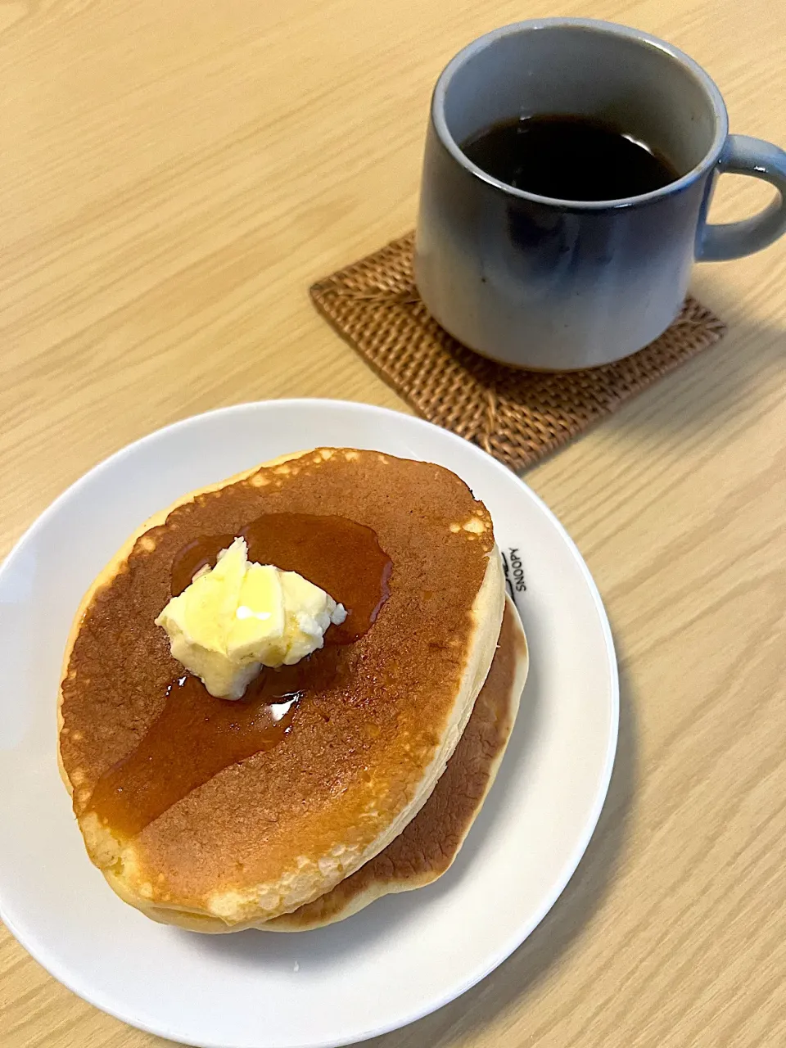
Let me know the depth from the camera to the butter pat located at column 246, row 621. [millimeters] ~299 millimeters.
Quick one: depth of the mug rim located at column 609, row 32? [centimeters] ~36.6 centimeters.
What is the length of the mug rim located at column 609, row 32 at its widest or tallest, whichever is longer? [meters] ~0.081 meters.
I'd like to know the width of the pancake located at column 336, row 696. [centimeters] ~13.2 centimeters.
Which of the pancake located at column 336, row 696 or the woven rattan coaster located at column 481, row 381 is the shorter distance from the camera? The pancake.
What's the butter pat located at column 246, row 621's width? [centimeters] ~4.1 centimeters.
